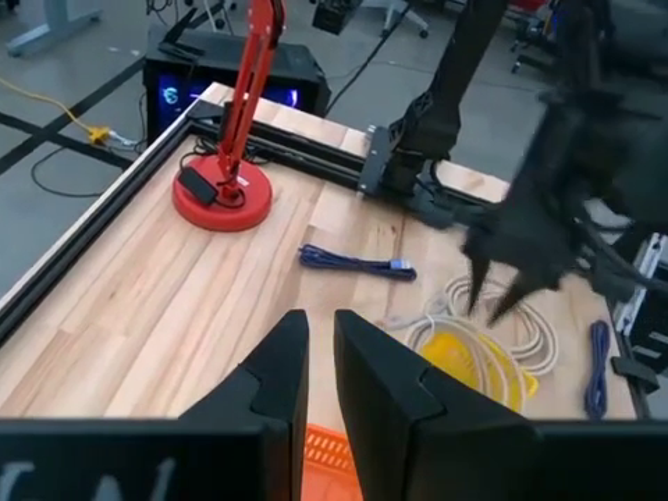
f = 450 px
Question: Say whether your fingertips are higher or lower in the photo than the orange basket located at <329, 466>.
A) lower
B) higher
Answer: B)

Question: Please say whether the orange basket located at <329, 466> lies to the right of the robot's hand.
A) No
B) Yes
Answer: B)

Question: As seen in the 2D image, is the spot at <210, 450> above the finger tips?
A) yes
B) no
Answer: B)

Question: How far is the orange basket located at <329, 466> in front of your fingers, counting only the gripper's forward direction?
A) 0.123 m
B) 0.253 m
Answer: B)

